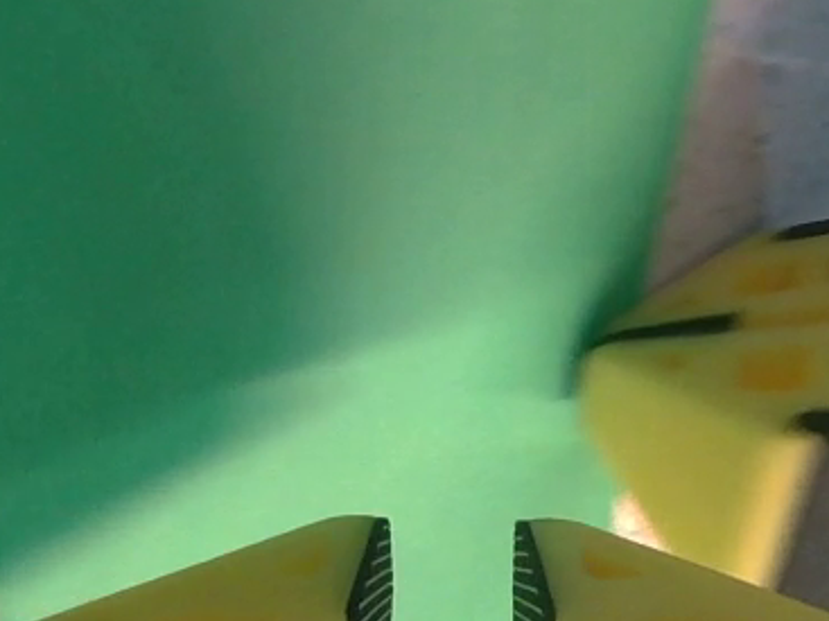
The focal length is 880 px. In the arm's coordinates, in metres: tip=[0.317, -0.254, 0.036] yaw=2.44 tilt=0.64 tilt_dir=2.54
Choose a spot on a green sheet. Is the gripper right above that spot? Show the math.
Green sheet: pixel (288, 46)
Where the gripper would land: (331, 437)
Gap right in the image ≈ -0.002 m
Gap up in the image ≈ 0.051 m
Image right, in the arm's axes = (cos(yaw), sin(yaw)) = (cos(2.44), sin(2.44)) = (-0.764, 0.645)
Image up, in the arm's axes = (-sin(yaw), cos(yaw)) = (-0.645, -0.764)
Move = gap right × image right + gap up × image up = -0.002 × (-0.764, 0.645) + 0.051 × (-0.645, -0.764) = (-0.031, -0.040) m
Goal = tip + move = (0.317, -0.254) + (-0.031, -0.040) = (0.286, -0.294) m
Distance to move = √((-0.031)² + (-0.040)²) = 0.051 m
Lined up (within 0.02 m)? 0.051 ≥ 0.02, so no
